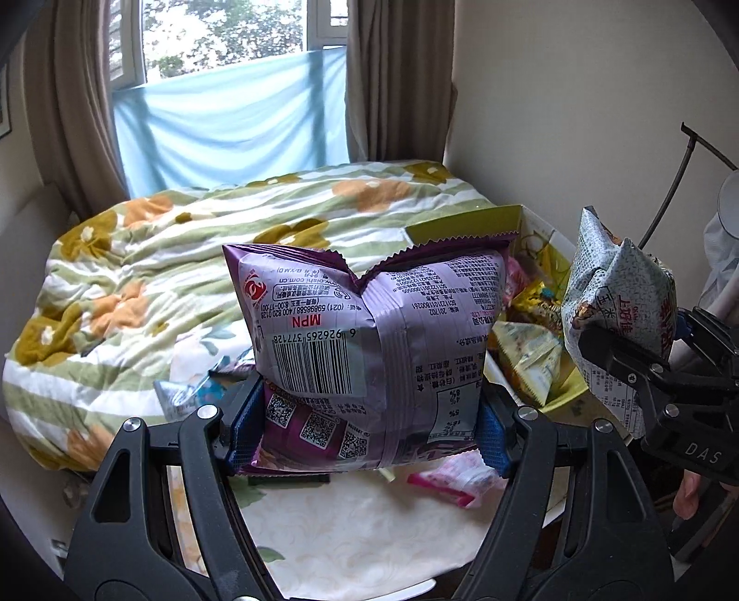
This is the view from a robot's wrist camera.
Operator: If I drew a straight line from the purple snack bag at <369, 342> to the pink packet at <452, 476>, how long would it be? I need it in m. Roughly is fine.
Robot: Roughly 0.26 m.
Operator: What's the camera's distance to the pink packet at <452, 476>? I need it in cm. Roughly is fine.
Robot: Roughly 24 cm.
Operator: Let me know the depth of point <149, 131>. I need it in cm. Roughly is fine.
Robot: Roughly 95 cm.
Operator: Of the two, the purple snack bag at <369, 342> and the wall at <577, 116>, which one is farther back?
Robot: The wall.
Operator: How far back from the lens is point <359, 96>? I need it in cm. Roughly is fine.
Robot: Roughly 117 cm.
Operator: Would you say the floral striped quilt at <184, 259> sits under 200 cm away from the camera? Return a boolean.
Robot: True
